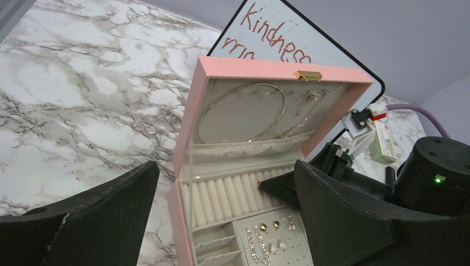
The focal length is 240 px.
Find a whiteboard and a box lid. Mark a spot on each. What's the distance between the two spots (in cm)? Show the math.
Whiteboard: pixel (268, 33), depth: about 43.8 cm
Box lid: pixel (263, 112), depth: about 29.8 cm
Difference across the image: about 16.0 cm
Depth difference = 43.8 - 29.8 = 14.0 cm
Straight-line distance = sqrt(difference across the image^2 + depth difference^2) = sqrt(16.0^2 + 14.0^2) = 21.3 cm
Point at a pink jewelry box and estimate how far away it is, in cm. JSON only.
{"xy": [222, 164], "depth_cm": 34.6}
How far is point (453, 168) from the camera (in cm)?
20.6
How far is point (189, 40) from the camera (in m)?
0.558
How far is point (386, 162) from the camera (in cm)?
62.2
